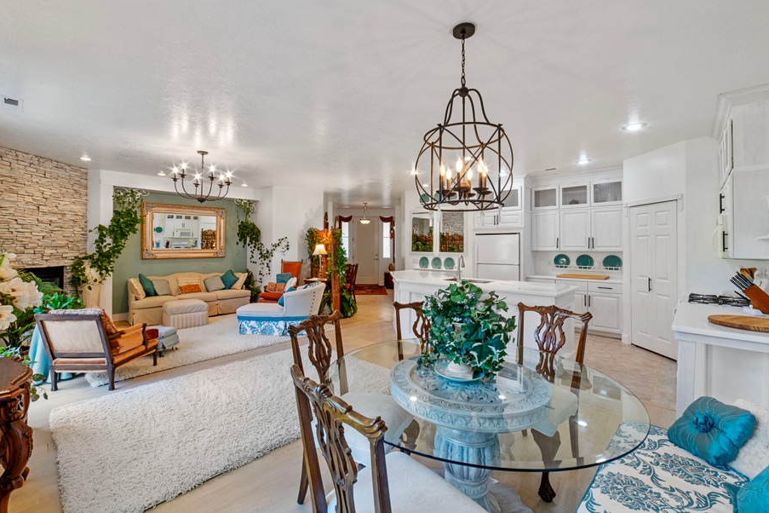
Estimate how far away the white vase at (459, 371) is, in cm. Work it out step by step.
Endpoints: (445, 368), (473, 373)
True size ≈ 14.3 cm
Apparent size = sqrt((473 - 445)^2 + (373 - 368)^2) = 28 px
Focal length ≈ 370 px
Depth = focal length * true size / apparent size = 370 * 14.3 / 28 = 189.0 cm
